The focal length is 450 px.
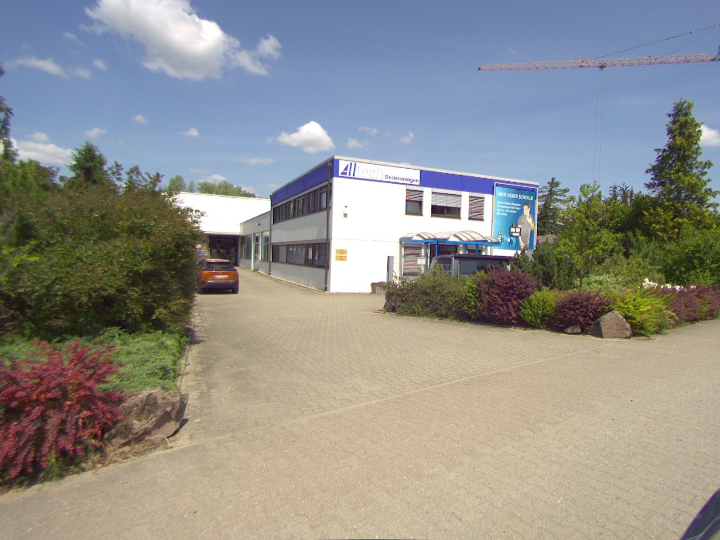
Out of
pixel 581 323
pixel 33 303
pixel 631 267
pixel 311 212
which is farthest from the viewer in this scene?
pixel 311 212

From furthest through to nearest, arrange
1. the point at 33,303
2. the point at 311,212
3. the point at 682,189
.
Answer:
the point at 311,212 > the point at 682,189 > the point at 33,303

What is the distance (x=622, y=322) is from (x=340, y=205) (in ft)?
48.7

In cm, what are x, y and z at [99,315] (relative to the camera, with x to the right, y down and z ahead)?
(-341, 57, 599)

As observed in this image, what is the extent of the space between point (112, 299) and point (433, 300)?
8219mm

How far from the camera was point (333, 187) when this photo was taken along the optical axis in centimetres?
2163

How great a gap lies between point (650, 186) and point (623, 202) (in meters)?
1.51

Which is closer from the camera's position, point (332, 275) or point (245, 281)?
point (332, 275)

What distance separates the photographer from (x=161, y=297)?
674 cm

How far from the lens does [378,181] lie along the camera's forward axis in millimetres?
22442

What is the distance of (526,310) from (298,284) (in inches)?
687

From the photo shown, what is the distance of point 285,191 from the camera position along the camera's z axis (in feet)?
102

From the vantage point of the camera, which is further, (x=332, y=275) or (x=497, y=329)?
(x=332, y=275)

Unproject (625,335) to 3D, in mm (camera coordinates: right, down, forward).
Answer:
(5411, 1277, 8921)

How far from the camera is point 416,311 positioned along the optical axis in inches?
500

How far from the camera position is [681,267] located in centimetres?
1572

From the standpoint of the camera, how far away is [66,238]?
5.91m

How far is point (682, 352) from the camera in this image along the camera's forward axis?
7.31m

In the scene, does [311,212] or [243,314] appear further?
[311,212]

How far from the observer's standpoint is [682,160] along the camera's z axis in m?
19.6

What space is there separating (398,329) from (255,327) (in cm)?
320

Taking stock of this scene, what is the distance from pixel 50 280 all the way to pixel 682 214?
23.3 meters

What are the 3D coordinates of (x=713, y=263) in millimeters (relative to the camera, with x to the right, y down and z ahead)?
(12386, -240, 15224)
